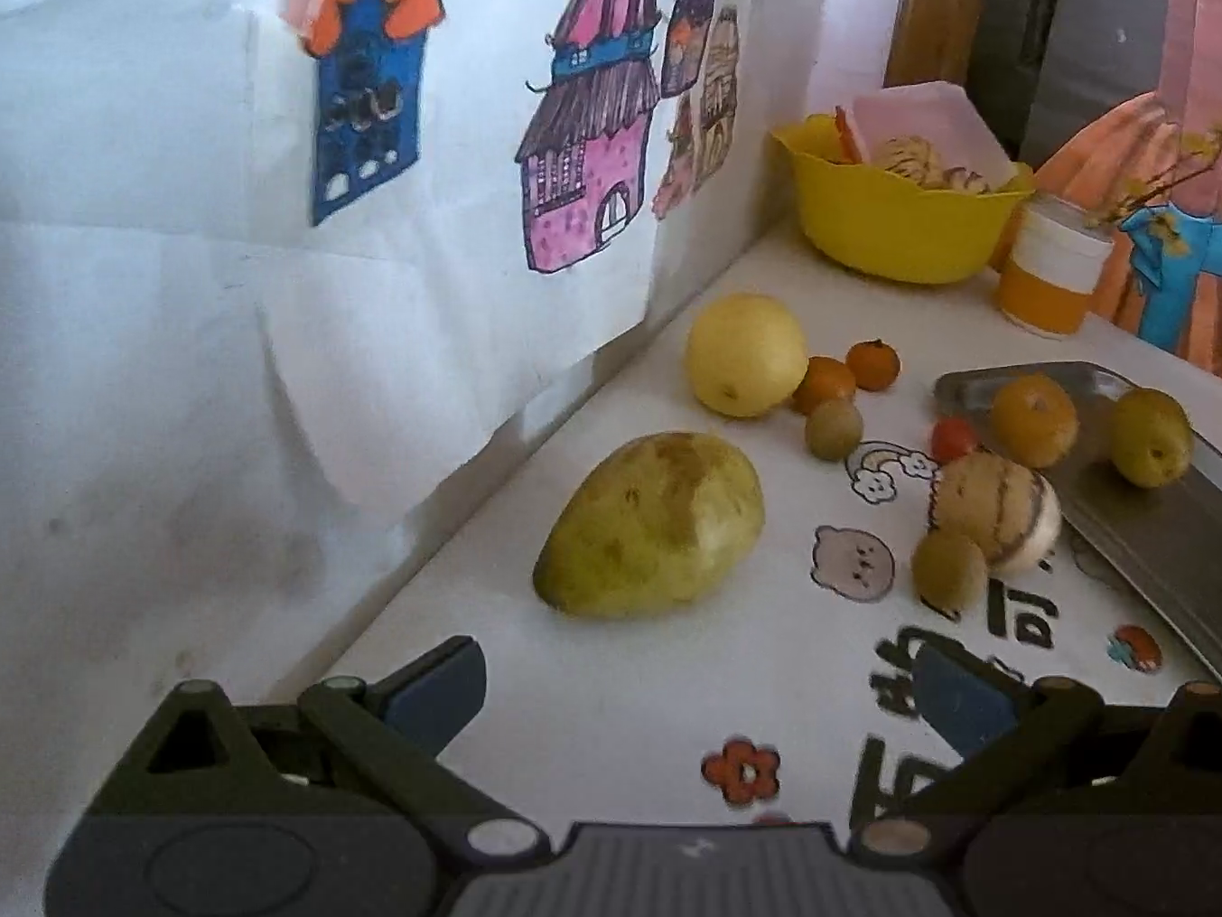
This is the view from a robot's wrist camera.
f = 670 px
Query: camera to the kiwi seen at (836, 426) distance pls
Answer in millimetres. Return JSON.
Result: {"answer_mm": 282}
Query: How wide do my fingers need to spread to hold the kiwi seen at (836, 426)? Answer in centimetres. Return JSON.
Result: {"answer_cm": 2.8}
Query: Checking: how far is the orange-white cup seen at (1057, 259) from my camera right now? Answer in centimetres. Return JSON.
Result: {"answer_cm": 44.0}
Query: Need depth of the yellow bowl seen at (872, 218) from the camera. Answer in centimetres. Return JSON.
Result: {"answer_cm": 43.8}
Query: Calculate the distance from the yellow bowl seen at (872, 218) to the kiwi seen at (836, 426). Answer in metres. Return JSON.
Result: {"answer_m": 0.235}
